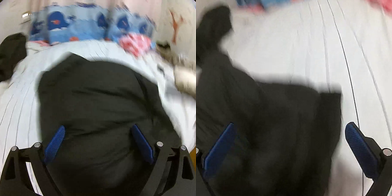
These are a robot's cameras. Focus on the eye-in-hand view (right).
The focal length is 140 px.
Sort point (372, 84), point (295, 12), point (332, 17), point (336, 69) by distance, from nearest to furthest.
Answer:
point (372, 84)
point (336, 69)
point (332, 17)
point (295, 12)

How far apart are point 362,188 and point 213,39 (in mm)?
903

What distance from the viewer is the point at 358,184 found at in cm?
16.6

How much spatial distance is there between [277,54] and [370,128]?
1.309 ft

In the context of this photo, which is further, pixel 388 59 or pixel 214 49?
pixel 214 49

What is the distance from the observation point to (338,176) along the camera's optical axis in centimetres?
18.6

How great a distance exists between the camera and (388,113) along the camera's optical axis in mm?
220

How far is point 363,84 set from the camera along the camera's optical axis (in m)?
0.281

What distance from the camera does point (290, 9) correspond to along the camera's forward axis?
32.01 inches

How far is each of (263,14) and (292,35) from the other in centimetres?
60.0

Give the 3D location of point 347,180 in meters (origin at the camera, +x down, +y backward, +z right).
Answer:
(0.135, -0.177, 0.087)

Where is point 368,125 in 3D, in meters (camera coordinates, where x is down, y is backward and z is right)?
(0.055, -0.224, 0.141)

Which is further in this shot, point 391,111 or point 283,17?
point 283,17

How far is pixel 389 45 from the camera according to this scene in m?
0.327

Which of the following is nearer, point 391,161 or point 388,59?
point 391,161

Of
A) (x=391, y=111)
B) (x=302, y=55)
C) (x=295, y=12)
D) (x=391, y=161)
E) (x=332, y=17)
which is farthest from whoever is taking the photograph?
(x=295, y=12)

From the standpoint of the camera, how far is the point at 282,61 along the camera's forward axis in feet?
1.449

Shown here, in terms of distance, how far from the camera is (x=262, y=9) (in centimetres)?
92.3

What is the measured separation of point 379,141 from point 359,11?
2.075ft

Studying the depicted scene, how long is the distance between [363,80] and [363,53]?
11.5cm

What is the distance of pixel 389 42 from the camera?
0.332 metres

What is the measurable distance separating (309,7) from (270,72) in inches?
23.88

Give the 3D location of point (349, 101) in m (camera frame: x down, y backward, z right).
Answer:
(0.008, -0.271, 0.119)
